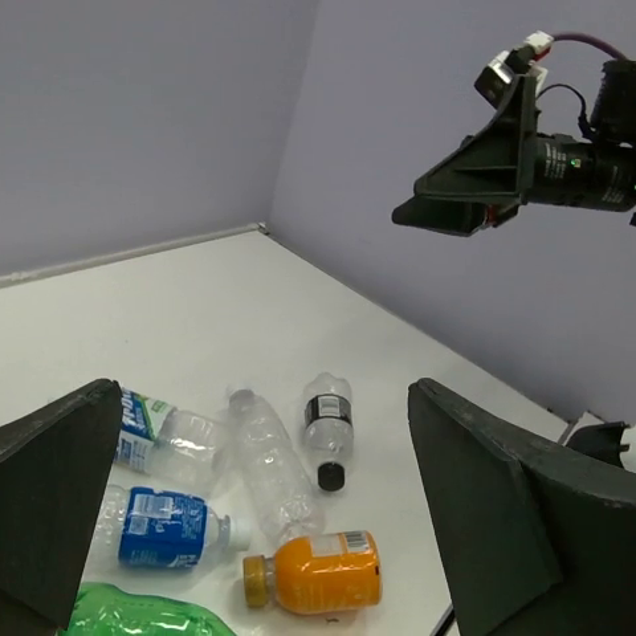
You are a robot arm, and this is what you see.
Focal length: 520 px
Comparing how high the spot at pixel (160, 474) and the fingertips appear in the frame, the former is lower.
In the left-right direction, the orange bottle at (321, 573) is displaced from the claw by 4cm to the right.
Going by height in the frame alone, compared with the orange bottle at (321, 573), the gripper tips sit higher.
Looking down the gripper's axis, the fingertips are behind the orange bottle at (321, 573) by 3cm.
